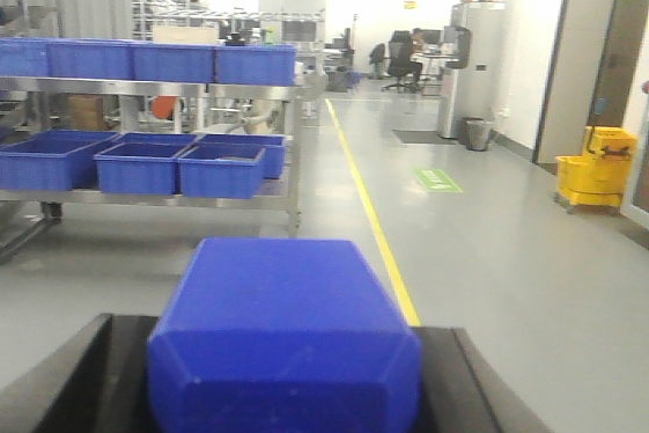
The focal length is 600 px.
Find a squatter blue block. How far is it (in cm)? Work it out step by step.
Location: (285, 354)
Opposite edges: (149, 385), (418, 392)
Span in the image = sqrt((418 - 149)**2 + (392 - 385)**2) = 269 px
Physical span ~ 4.0 cm
Depth = focal length * physical span / span in the image = 600 * 4.0 / 269 = 8.9 cm
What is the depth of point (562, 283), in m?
2.703
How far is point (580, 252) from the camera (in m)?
3.044
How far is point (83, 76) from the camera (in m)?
2.521
